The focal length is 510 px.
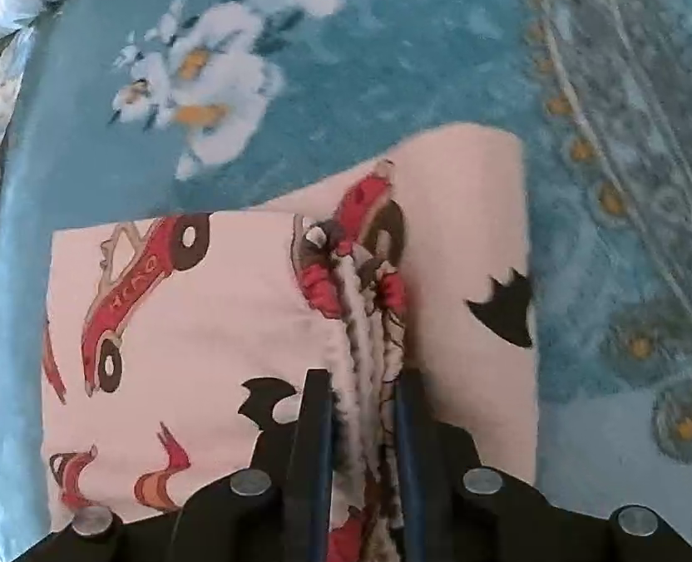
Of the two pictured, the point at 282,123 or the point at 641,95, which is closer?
the point at 641,95

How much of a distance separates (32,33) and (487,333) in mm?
621

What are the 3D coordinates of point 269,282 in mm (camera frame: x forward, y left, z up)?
(146, 22, 0)

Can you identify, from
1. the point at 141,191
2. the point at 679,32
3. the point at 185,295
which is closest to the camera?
the point at 679,32

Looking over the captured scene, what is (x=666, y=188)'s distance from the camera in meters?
0.114

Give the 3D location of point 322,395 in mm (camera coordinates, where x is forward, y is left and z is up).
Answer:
(111, 5, -25)

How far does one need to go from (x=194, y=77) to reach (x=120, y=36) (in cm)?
13.0

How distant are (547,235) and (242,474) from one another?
10.0 centimetres

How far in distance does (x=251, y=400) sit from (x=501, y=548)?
0.095 metres

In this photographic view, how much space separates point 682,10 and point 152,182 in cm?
25.3

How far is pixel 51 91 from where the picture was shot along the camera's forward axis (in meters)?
0.392

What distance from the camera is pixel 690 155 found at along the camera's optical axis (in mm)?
110

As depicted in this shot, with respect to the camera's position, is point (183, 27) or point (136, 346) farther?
point (183, 27)

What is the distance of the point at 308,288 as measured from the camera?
136 mm

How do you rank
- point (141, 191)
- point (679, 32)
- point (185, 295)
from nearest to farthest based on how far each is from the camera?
point (679, 32) < point (185, 295) < point (141, 191)

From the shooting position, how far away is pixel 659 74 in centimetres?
11.6

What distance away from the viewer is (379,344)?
12.7cm

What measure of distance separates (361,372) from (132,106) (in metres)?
0.250

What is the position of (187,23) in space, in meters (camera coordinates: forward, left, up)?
(0.264, 0.095, 0.150)

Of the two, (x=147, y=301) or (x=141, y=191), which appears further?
(x=141, y=191)

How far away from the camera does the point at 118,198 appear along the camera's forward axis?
0.922 ft

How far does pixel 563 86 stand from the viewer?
134mm

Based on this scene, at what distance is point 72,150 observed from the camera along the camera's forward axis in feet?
1.099
